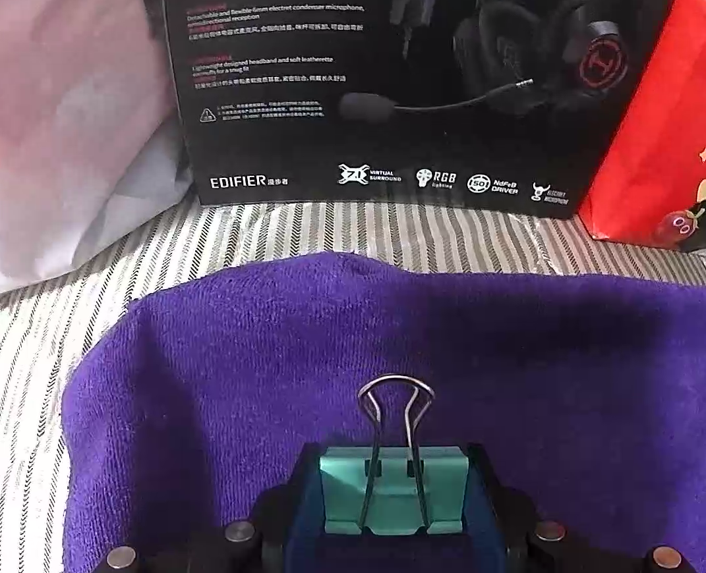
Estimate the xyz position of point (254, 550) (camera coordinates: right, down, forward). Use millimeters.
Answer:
(-20, 50, 64)

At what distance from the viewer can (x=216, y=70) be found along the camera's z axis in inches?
5.84

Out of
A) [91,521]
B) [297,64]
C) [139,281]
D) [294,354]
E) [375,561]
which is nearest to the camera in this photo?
[91,521]

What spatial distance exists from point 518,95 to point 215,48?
0.427ft

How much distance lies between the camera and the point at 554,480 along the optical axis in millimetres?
116

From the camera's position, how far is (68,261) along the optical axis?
0.16 metres

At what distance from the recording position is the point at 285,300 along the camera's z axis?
0.406 feet

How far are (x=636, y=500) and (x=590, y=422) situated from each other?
0.123 ft

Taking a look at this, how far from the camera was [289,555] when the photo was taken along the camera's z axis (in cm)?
6.4

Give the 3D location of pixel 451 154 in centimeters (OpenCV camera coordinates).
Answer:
(4.5, -6.5, 18.4)

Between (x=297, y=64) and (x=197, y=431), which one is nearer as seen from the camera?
(x=197, y=431)

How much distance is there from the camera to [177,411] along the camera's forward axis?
115 millimetres

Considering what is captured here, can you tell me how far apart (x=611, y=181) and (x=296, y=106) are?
164 millimetres

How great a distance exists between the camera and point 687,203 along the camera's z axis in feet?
0.54

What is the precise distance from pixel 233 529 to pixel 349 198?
6.56 inches

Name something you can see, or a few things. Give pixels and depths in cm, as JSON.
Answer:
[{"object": "black headset box", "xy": [387, 46], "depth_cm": 14.3}, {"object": "fuzzy purple towel", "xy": [532, 355], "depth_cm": 13.8}]

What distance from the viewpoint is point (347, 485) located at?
102 mm

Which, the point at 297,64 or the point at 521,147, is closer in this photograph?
the point at 297,64
